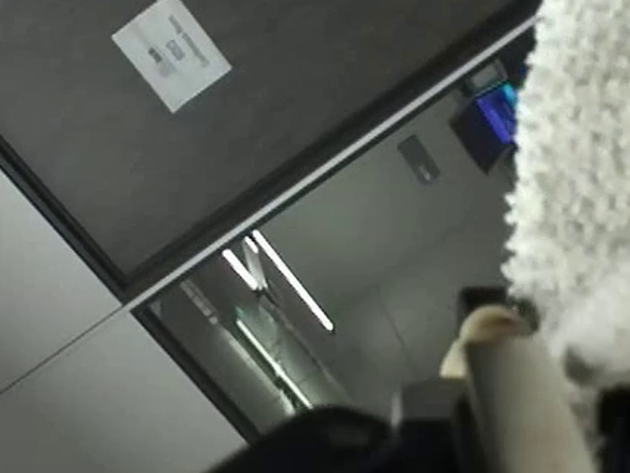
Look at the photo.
[request] the spot at (261, 205) or the spot at (454, 177) nearer to camera
[reply] the spot at (261, 205)
[request] Tell me the distance from the viewpoint to the spot at (292, 276). Measure in feet.
[reply] ~16.1ft
[request] Is distance camera to the spot at (161, 441) smaller than 6ft? Yes or no?
[reply] no
[request] How far does the spot at (442, 161) lie from the point of view of this shot in feet?
[reply] ~15.7ft
[request] Estimate how far from the lens the spot at (256, 53) is. Measure in feet.
[reply] ~10.3ft
[request] For the log: distance between the spot at (97, 72) and the spot at (454, 177) in feet?
[reply] ~7.0ft
